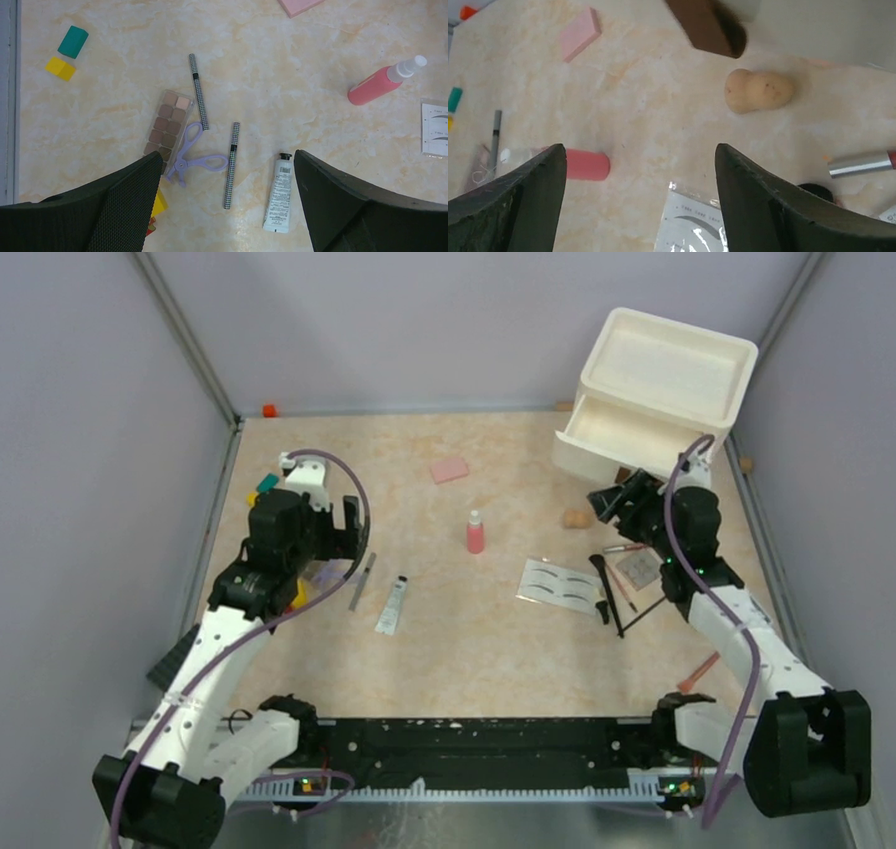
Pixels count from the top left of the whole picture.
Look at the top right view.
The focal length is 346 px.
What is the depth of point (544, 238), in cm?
11.6
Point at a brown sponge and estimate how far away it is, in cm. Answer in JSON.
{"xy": [706, 21], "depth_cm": 12.0}
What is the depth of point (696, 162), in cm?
33.7
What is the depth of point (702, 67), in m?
0.357
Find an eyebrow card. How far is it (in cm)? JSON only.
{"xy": [694, 240], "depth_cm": 31.9}
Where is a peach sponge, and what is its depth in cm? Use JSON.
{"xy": [758, 90], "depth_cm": 28.0}
